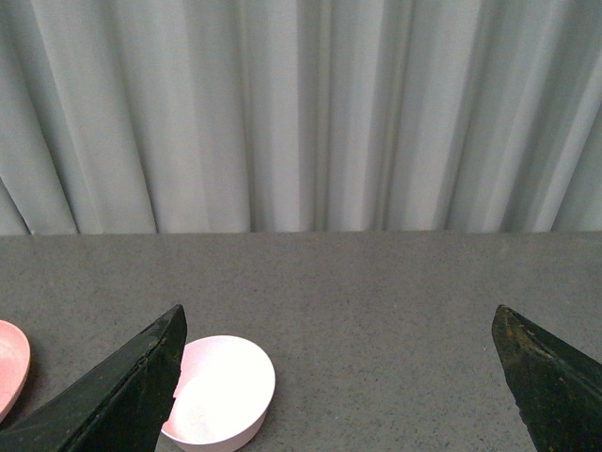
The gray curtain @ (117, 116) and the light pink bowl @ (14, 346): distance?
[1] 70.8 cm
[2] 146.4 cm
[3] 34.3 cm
[3]
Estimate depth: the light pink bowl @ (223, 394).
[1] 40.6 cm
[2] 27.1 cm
[1]
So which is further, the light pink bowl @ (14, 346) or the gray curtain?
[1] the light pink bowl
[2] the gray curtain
[2]
